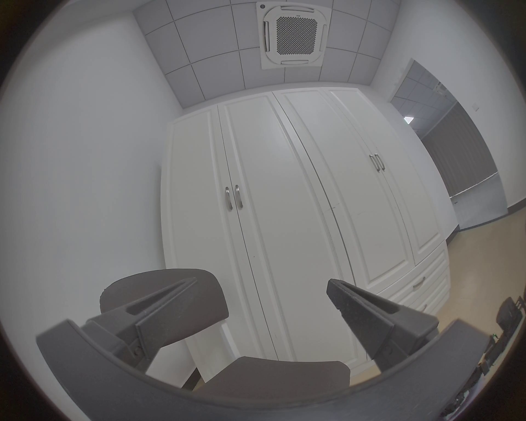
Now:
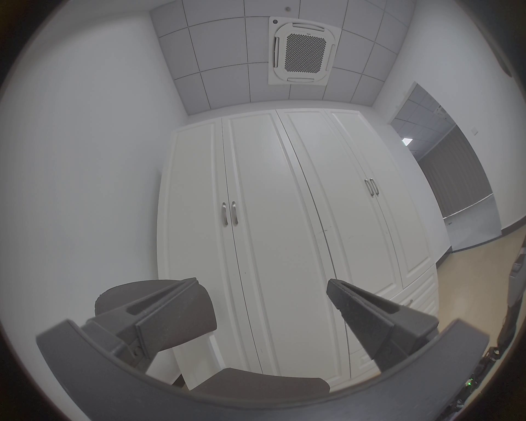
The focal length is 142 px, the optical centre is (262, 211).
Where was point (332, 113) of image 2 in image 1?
[330, 91]
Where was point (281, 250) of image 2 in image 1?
[289, 230]
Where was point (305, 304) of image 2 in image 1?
[318, 284]
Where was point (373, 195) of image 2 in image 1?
[379, 170]
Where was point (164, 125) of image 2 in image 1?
[160, 119]
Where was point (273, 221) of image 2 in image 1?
[279, 202]
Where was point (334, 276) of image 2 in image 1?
[346, 254]
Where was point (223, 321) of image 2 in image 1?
[235, 308]
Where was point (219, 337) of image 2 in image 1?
[232, 325]
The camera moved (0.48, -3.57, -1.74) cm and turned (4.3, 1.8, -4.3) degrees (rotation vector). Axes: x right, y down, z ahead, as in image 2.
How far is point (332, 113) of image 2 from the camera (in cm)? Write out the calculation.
Match in image 1: (330, 91)
Lens distortion: too large to triangulate
Depth by eye ≈ 91.6 cm
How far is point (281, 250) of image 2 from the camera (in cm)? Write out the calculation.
Match in image 1: (289, 230)
Lens distortion: small
With the camera's turn undone = (289, 230) rotated by (-4.3, -1.8, 4.3) degrees = (283, 243)
Shift in y = 243 - 250 = -7 px, too small to triangulate
Depth by eye ≈ 58.5 cm
